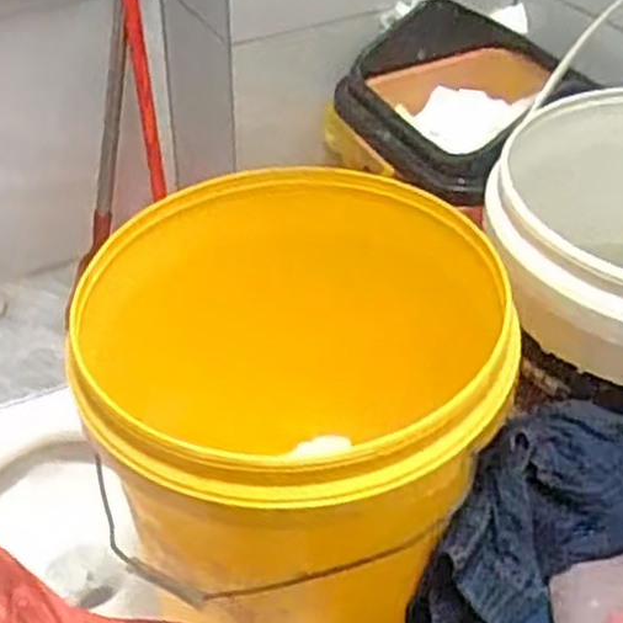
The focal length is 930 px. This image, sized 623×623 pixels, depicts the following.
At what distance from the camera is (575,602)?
0.641 meters

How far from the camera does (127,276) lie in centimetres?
89.0

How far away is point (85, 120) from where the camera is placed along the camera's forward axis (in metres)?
1.050

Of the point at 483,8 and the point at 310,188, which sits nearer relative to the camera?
the point at 310,188

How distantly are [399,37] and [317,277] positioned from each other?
343 millimetres

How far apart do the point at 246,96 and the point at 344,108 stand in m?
0.124

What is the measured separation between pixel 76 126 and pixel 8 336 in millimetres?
276

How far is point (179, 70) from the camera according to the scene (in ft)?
3.461

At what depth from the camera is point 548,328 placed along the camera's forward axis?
2.344 feet

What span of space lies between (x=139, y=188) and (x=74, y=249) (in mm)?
126

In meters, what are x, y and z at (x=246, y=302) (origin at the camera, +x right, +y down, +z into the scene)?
(-0.061, -0.009, 0.865)

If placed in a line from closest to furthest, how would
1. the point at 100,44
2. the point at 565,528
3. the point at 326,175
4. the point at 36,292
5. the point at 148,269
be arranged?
the point at 565,528 < the point at 326,175 < the point at 148,269 < the point at 100,44 < the point at 36,292

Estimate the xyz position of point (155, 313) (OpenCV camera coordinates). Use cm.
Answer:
(-15.4, 0.2, 91.0)

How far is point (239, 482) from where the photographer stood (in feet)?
1.801

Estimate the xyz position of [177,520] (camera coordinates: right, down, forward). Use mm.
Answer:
(-87, 135, 599)

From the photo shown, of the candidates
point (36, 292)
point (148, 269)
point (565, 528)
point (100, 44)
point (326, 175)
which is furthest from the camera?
point (36, 292)

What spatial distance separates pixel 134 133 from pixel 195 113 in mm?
76

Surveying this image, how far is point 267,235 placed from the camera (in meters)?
0.812

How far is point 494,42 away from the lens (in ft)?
3.389

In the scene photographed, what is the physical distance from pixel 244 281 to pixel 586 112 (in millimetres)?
335

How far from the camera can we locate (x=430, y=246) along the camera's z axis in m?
0.738

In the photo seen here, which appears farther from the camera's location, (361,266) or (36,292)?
(36,292)

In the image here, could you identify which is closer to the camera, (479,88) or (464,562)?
(464,562)
